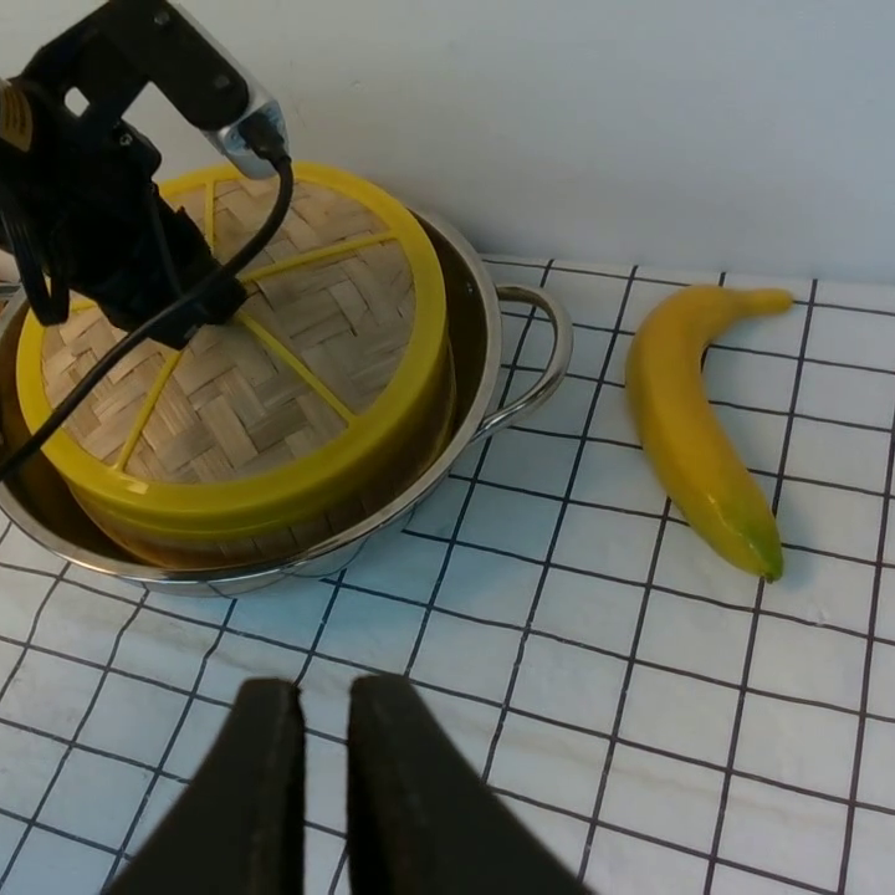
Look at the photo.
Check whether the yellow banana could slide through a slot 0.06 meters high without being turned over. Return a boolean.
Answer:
true
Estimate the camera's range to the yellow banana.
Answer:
approx. 0.547 meters
